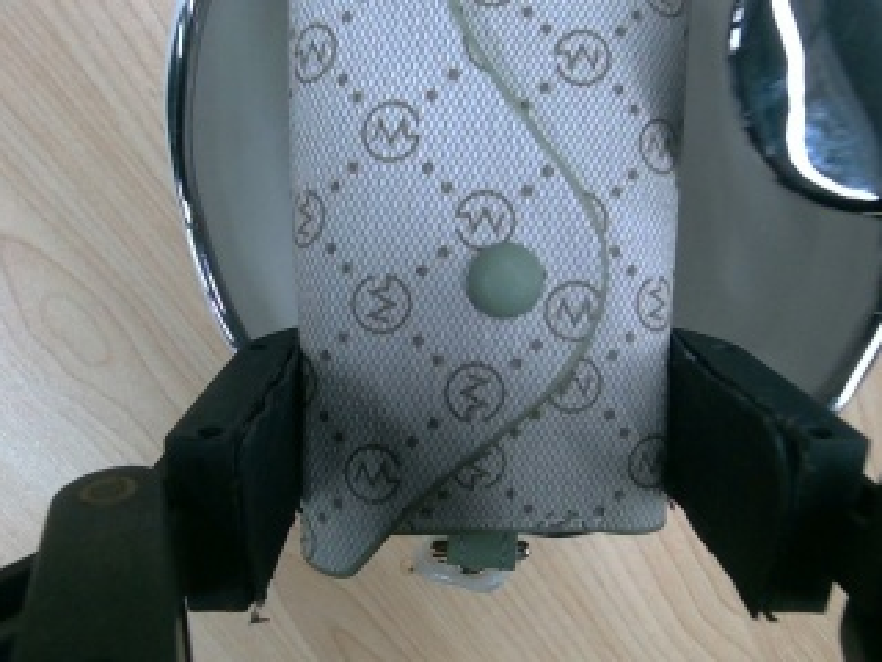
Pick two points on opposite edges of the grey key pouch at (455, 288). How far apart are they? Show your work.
Real size: about 4.9 cm
Opposite edges: (299, 288), (671, 288)
Size in pixels = 671 - 299 = 372 px
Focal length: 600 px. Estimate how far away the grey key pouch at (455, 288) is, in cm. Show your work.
Distance = focal length * real size / size in pixels = 600 * 4.9 / 372 = 7.9 cm
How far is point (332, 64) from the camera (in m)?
0.07
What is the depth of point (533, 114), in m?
0.07
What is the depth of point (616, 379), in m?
0.08
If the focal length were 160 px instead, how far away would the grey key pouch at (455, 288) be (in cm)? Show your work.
Distance = focal length * real size / size in pixels = 160 * 4.9 / 372 = 2.1 cm
